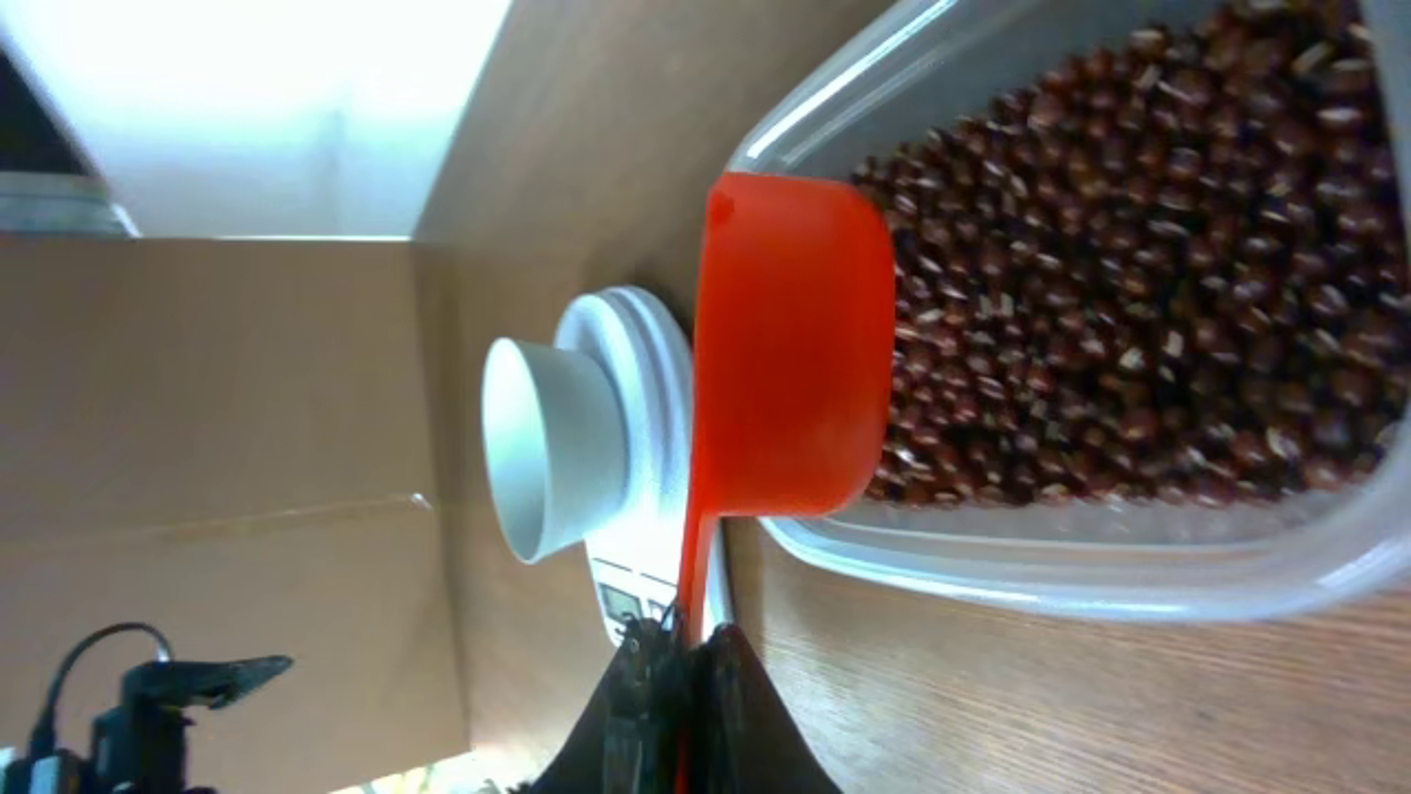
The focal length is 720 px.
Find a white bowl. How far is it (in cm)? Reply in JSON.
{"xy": [552, 415], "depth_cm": 33.6}
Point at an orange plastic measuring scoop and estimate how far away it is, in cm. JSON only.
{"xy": [796, 298], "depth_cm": 9.7}
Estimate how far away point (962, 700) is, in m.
0.239
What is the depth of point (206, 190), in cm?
89.3
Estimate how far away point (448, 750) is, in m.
1.117
